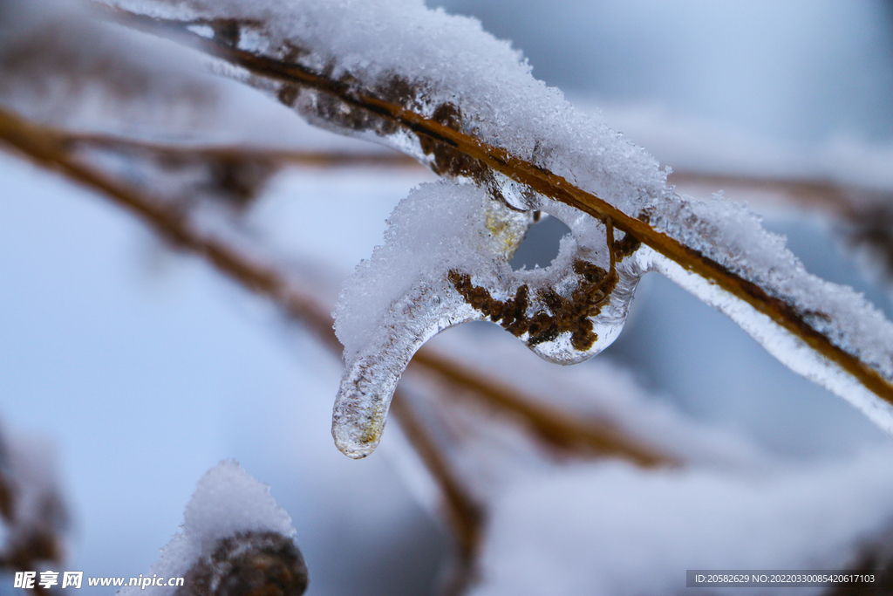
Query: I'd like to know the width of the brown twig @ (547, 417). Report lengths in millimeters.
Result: Something like 4 mm.
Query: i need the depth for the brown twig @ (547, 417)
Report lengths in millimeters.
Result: Roughly 77 mm.
